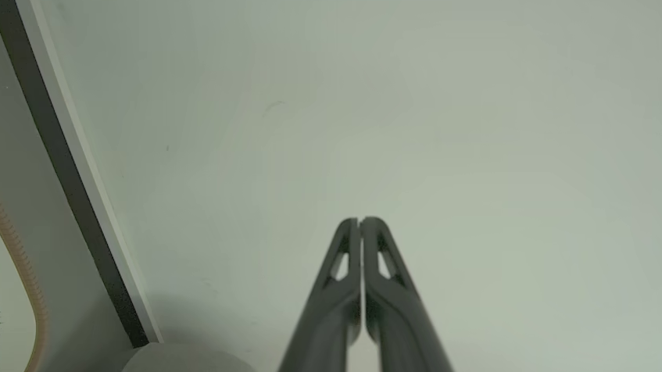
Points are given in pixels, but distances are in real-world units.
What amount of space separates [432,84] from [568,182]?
0.277m

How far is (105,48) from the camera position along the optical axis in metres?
0.545

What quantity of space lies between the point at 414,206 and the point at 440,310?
250 millimetres

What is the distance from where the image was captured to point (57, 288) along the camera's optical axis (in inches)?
25.41

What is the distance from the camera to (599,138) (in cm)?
54.4

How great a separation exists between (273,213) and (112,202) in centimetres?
28.0

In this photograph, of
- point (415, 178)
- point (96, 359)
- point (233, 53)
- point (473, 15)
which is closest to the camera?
point (473, 15)

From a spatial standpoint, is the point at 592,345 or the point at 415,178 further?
the point at 592,345

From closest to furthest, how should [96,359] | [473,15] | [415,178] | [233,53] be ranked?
[473,15]
[233,53]
[415,178]
[96,359]

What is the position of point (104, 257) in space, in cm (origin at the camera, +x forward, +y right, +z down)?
(72.7, -42.3, 13.4)

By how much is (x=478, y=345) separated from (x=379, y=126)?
537mm

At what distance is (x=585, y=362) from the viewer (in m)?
0.784

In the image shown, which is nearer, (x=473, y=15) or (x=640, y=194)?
(x=473, y=15)

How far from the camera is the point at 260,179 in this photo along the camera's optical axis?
0.628m

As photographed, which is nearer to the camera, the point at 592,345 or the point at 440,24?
the point at 440,24

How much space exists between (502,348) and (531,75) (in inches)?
22.67

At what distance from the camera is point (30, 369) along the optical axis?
0.414 metres

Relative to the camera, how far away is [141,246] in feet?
2.354

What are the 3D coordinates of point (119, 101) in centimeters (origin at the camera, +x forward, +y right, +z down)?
(58.1, -31.1, -12.5)

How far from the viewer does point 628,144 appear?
54.4cm

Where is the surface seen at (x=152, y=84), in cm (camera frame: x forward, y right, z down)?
(56.5, -25.6, -14.6)

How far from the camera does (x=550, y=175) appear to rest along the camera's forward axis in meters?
0.581

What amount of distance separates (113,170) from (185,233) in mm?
155
